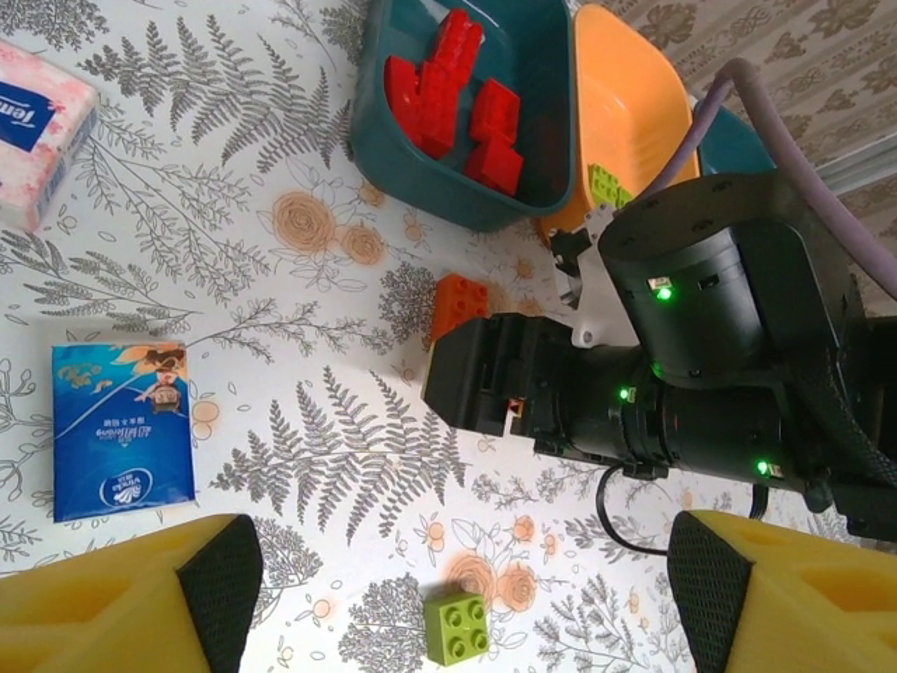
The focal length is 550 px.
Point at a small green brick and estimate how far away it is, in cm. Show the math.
Pixel: (453, 617)
Edges: (426, 632), (485, 626)
Apparent size = √((485 - 426)² + (632 - 626)²) = 59 px
Physical size ≈ 3.5 cm
Depth = focal length · physical size / apparent size = 550 · 3.5 / 59 = 32.6 cm
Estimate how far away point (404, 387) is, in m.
0.353
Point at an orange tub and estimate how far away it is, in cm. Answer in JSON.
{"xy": [634, 115], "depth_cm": 57.3}
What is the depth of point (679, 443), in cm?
22.8
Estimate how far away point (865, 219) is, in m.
0.832
